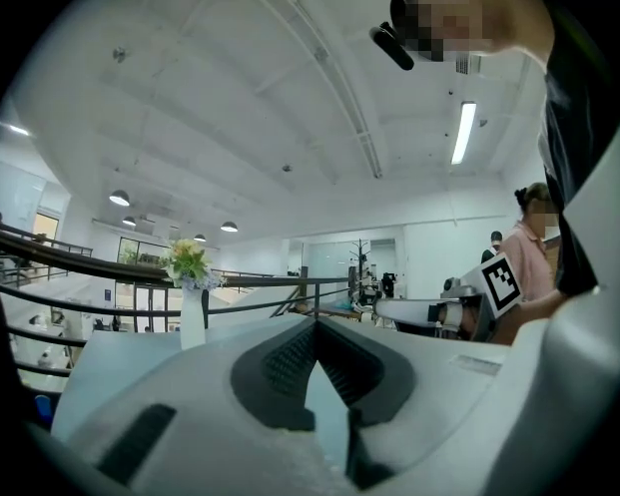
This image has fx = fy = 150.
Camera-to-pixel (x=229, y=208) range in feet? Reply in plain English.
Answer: Maybe 16.7 feet.
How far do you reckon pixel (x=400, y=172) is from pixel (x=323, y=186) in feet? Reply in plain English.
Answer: 6.7 feet or so.
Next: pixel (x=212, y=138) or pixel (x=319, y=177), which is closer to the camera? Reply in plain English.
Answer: Going with pixel (x=212, y=138).
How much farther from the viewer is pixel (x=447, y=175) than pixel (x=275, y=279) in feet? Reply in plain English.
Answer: Around 3.4 feet, I think.
